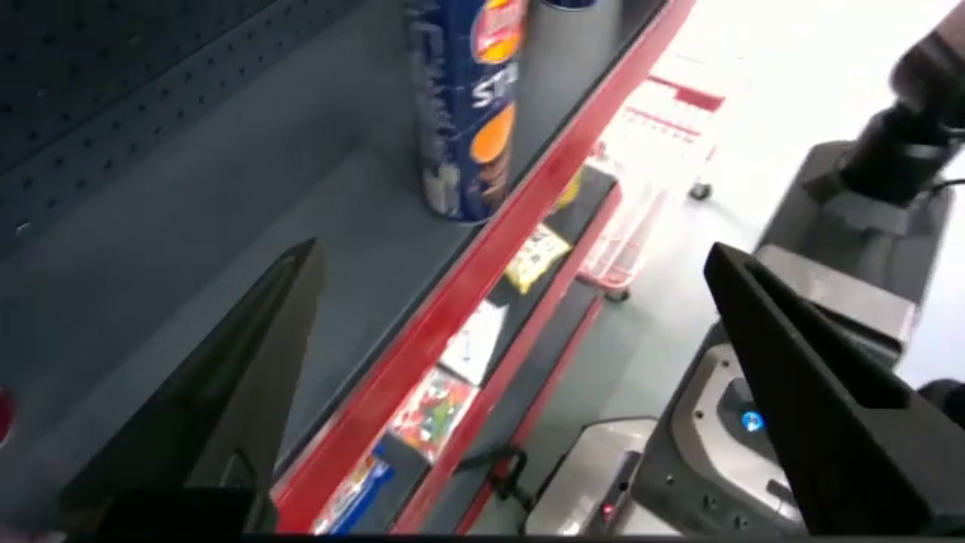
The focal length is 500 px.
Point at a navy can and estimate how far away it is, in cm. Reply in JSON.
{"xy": [463, 30], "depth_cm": 26.3}
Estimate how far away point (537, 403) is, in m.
1.184
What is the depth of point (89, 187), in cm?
41.3
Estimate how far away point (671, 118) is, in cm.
87.5
